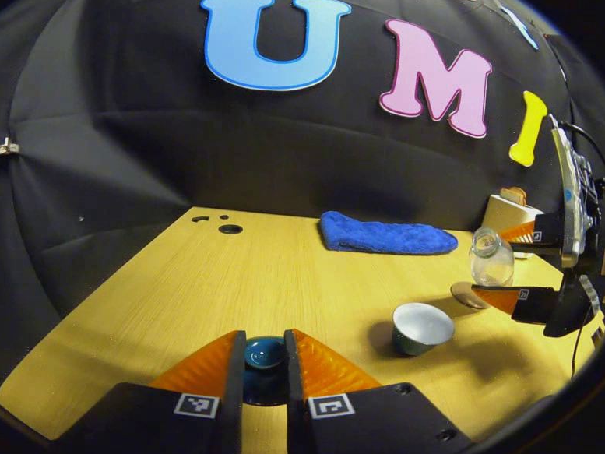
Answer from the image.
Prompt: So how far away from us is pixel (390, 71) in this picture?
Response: Roughly 0.445 m.

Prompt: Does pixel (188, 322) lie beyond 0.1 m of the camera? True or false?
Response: True.

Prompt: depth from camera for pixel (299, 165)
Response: Roughly 0.561 m.

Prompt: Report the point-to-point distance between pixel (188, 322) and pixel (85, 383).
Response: Roughly 0.153 m.

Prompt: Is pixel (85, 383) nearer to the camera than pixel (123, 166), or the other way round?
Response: Pixel (85, 383).

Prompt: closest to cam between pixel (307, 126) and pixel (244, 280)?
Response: Pixel (244, 280).

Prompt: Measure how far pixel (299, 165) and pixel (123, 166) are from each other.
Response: Roughly 0.434 m.

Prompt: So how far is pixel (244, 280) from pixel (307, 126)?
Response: Roughly 0.387 m.

